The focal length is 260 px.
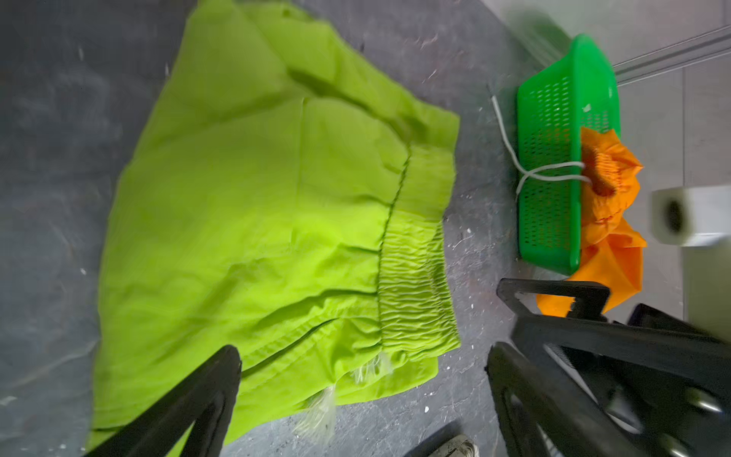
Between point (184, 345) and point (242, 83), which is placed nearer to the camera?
point (184, 345)

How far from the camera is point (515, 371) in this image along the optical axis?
3.13 inches

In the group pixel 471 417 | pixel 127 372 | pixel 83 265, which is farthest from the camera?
pixel 471 417

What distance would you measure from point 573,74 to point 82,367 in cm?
57.9

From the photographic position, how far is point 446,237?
0.343 meters

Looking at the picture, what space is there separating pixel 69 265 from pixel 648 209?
0.857 meters

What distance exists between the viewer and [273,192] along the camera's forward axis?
0.525 feet

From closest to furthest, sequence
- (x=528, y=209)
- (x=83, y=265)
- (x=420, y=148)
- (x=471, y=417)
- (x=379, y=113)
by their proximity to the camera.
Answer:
(x=83, y=265)
(x=420, y=148)
(x=379, y=113)
(x=471, y=417)
(x=528, y=209)

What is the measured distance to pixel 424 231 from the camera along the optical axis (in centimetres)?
22.6

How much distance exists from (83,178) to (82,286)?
58 millimetres

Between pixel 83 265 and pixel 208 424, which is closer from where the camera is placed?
pixel 208 424

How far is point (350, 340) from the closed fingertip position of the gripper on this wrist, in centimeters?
11.7

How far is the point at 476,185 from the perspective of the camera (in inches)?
15.23

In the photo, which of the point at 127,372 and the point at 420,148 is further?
the point at 420,148

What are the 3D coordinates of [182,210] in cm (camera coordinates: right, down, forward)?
(-9.6, -0.4, 13.5)

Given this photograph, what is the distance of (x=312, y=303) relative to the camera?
0.194 m

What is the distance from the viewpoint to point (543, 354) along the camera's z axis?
5.14 inches

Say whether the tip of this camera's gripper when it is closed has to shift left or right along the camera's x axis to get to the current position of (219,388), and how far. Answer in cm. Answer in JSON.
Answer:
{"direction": "left", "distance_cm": 4.6}

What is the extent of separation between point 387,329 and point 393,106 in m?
0.200

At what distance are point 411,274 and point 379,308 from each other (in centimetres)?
3.9

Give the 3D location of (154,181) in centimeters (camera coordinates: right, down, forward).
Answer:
(-10.7, -1.7, 13.0)

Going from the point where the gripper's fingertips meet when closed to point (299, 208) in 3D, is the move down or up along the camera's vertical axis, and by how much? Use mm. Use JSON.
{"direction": "up", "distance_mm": 57}

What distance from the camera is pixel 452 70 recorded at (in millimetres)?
352

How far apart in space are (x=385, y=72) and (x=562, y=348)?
27.2cm

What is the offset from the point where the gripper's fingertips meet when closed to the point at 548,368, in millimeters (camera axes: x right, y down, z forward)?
(94, 20, 35)

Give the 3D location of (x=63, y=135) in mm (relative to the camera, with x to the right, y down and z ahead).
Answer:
(-169, -43, 143)

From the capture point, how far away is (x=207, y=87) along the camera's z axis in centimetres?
15.0
